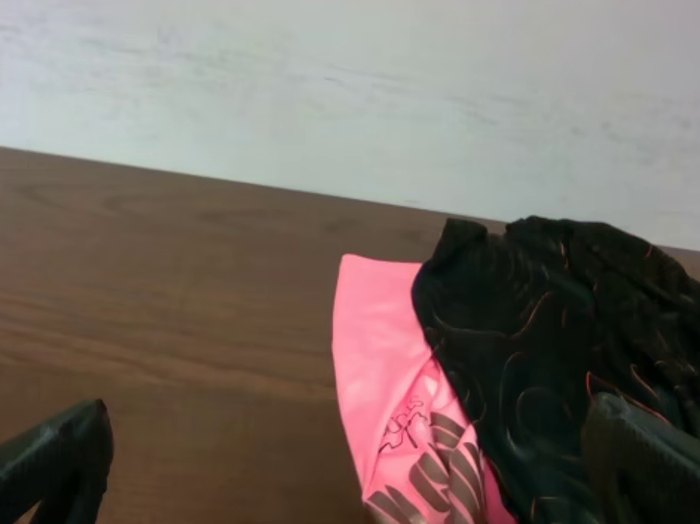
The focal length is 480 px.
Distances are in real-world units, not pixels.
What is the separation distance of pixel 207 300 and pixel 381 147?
0.291 m

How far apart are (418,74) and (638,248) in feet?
1.005

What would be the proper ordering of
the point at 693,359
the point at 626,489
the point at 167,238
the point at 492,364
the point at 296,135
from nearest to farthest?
the point at 626,489 → the point at 492,364 → the point at 693,359 → the point at 167,238 → the point at 296,135

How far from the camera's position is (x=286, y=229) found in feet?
1.686

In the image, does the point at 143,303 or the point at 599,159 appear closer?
the point at 143,303

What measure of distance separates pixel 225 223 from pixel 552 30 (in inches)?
15.92

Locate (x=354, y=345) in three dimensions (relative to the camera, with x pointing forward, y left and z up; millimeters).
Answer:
(372, -3, -64)

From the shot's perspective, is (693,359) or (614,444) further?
(693,359)

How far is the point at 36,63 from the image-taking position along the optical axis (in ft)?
1.736

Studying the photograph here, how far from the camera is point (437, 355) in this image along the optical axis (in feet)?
1.174

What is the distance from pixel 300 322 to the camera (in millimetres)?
386

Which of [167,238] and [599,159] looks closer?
[167,238]

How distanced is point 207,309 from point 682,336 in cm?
39.9

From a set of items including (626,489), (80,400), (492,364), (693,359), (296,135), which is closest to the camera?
(626,489)

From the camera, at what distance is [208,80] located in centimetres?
53.6

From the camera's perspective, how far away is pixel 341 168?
1.921 feet

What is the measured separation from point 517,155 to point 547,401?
0.351 m

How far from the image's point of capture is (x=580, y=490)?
26.0 cm

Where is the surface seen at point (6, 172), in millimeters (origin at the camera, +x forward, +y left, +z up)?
(526, 382, 99)

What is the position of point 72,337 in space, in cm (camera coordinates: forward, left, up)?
(33.2, 19.4, -5.3)

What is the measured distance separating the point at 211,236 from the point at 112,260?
95mm

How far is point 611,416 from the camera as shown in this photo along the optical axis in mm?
87

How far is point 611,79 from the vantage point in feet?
1.772
